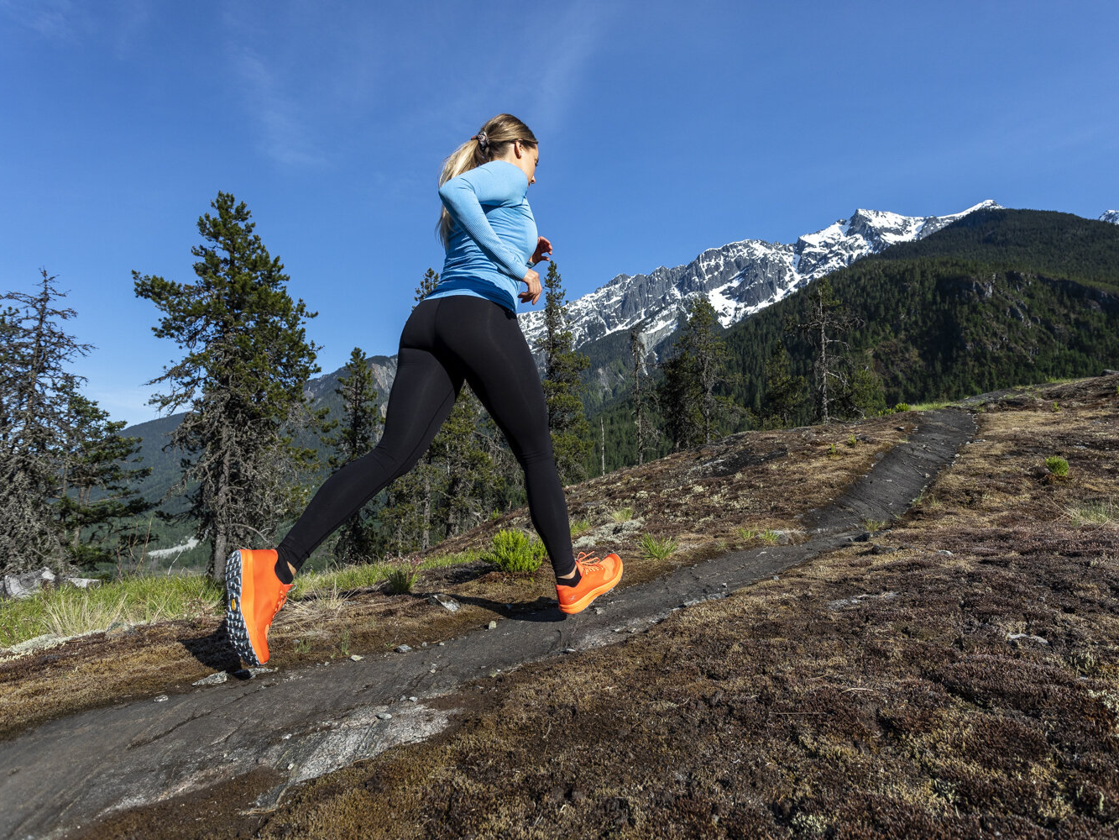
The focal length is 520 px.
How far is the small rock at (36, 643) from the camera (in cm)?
331.1
